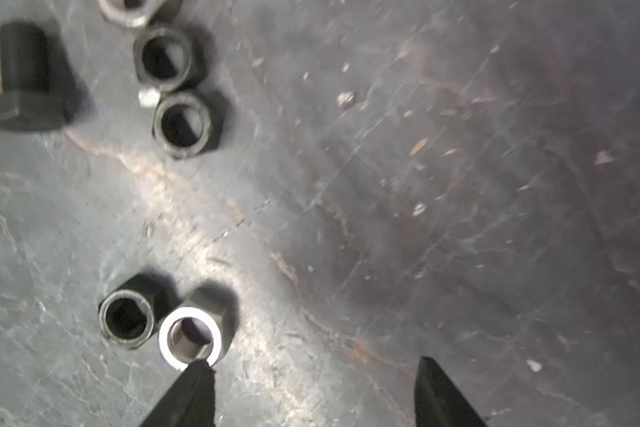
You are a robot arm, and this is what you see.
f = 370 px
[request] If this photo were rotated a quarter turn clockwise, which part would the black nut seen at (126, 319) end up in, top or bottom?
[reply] top
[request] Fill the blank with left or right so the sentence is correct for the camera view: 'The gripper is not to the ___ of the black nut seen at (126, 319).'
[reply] left
